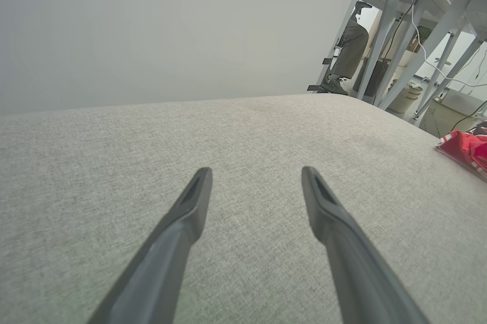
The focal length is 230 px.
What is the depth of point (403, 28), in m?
0.987
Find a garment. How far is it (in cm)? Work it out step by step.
Position in the image: (355, 36)
Endpoints: (339, 76), (359, 25)
Span in pixels = √((359 − 339)² + (76 − 25)²) = 55 px
True span ≈ 32.1 cm
Distance = focal length × true span ÷ span in pixels = 230 × 32.1 ÷ 55 = 134.2 cm
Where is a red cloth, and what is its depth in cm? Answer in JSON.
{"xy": [481, 149], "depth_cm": 31.1}
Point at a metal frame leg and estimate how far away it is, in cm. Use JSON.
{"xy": [454, 13], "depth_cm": 71.6}
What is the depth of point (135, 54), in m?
0.417
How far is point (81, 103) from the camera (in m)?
0.409
